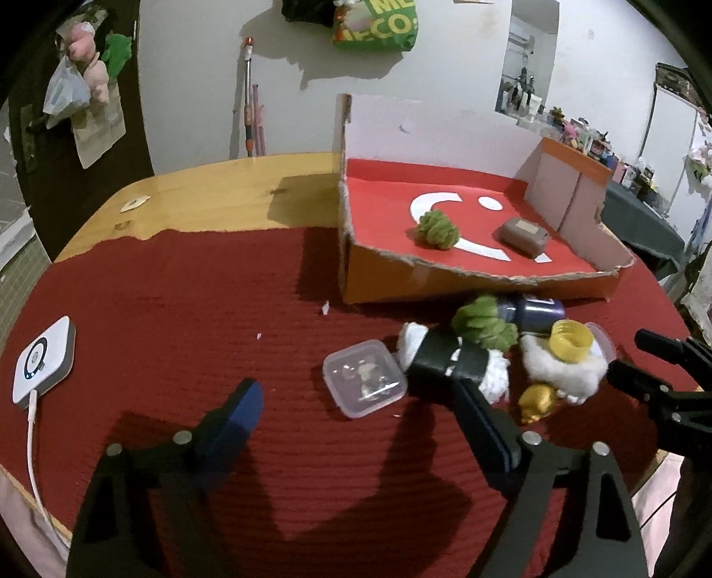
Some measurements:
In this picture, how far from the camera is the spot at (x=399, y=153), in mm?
277 millimetres.

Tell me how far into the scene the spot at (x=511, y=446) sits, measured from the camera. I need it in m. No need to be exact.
That's 0.06 metres.

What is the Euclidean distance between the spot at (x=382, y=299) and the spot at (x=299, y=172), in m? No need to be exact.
0.27 metres

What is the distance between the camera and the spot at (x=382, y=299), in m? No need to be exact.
It's roughly 0.16 metres from the lens.

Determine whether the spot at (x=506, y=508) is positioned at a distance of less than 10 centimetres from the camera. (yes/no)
Yes

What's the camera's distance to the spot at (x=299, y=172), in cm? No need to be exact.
The spot at (x=299, y=172) sits about 33 centimetres away.

